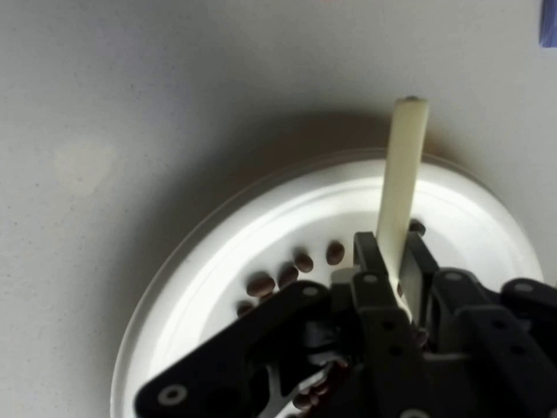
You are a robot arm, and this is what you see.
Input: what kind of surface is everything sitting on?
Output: Plain light grey tabletop
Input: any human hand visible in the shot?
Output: No, there's no human hand in view.
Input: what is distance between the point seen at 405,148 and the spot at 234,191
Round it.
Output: roughly 3 in
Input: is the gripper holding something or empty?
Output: It's closed around a pale, stick-like handle.
